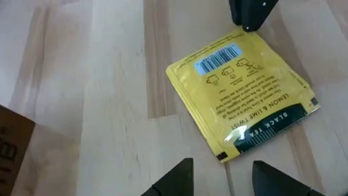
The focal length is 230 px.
To grasp the sachet seen at (242, 92), the jaws have to slide right.
The sachet seen at (242, 92) lies ahead of the gripper tips, along the gripper axis, by 34mm.
In tool coordinates, the vertical delta from the gripper's pointing axis to the sachet seen at (242, 92) is 31mm up.
